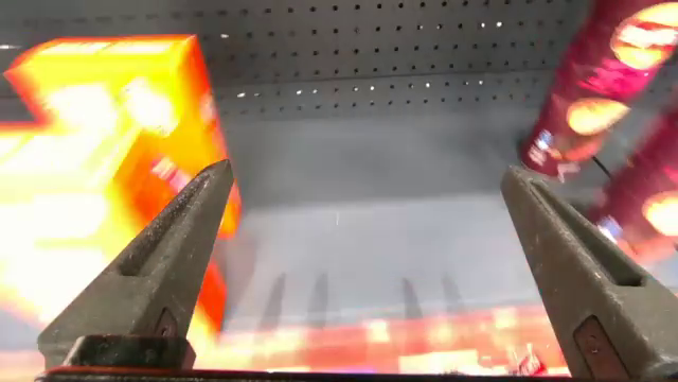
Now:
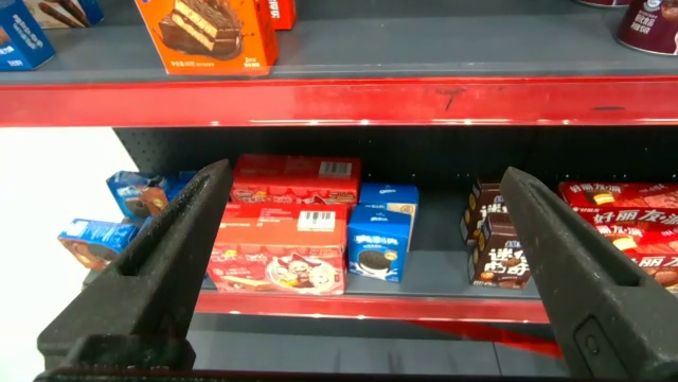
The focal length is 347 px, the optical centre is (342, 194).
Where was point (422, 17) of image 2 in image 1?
[379, 199]
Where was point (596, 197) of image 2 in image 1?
hidden
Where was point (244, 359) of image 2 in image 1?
out of view
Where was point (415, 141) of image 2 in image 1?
hidden
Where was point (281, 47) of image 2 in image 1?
[228, 267]
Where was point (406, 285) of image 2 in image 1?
out of view
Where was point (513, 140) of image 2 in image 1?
hidden
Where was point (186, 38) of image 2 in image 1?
hidden
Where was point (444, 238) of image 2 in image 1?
hidden
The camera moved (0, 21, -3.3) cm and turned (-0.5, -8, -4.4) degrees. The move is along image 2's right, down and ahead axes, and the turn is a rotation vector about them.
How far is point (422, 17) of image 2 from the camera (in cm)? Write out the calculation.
Match in image 1: (379, 199)
Lens distortion: small
Corrected for the turn = (379, 199) rotated by (0.5, 8, 4.4) degrees = (429, 201)
Shift in y = 201 − 17 = 184 px
Pixels from centre = 201 − 194 = 7 px
Depth = (focal length × move down − pixels from centre × move ahead) / shift = (347 × 21 − 7 × (-3.3)) / 184 = (7287 − (-23.1)) / 184 = 7310.1 / 184 = 39.7 cm
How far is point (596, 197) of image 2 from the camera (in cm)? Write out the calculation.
Match in image 1: hidden, so can't triangulate
Depth by eye ≈ 60.4 cm
